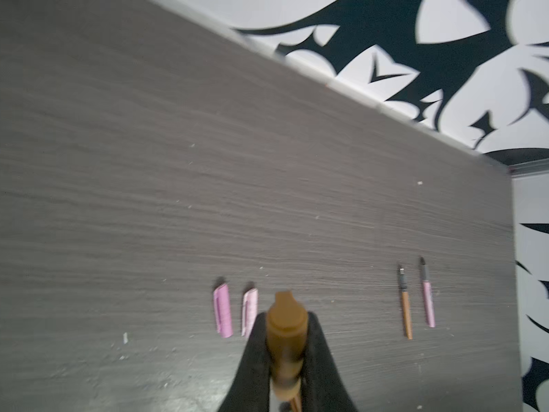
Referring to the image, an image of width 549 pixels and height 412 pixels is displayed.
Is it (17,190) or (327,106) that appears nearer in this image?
(17,190)

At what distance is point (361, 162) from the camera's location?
40.8 centimetres

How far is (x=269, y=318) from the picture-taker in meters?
0.07

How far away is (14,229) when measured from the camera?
234mm

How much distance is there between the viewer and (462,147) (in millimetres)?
551

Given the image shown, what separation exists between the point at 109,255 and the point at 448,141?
0.68 m

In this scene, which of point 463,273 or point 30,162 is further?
point 463,273

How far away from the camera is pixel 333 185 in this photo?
0.38 m

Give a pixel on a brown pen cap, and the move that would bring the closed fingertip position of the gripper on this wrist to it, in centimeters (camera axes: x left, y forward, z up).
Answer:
(284, 310), offset (0.0, -2.0, 1.6)

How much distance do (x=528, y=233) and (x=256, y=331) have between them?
89.8 cm

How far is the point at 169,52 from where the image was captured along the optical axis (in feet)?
0.98

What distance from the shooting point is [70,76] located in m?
0.26

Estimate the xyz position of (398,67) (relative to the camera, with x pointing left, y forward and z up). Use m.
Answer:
(-0.215, 0.380, 0.223)

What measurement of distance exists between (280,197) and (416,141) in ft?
1.11

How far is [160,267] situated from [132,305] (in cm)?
4.3

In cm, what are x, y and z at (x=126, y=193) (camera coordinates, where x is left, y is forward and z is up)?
(16.8, 27.0, 1.4)

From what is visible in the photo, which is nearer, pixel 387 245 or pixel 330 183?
pixel 330 183

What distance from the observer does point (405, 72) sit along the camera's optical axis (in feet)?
1.27
